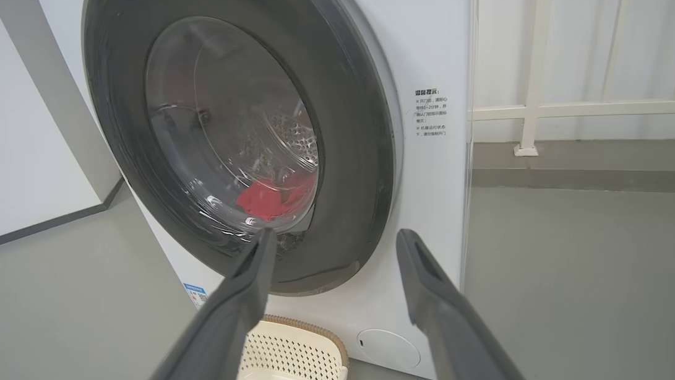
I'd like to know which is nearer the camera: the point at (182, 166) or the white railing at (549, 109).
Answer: The point at (182, 166).
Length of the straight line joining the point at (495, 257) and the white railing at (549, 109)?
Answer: 48.2 centimeters.
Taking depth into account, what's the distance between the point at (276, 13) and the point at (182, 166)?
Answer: 30.6 centimeters.
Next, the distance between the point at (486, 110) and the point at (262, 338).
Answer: 84.4 centimeters.
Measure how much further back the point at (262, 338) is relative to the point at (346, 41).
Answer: 29.9 centimeters.
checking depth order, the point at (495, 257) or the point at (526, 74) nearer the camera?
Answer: The point at (495, 257).
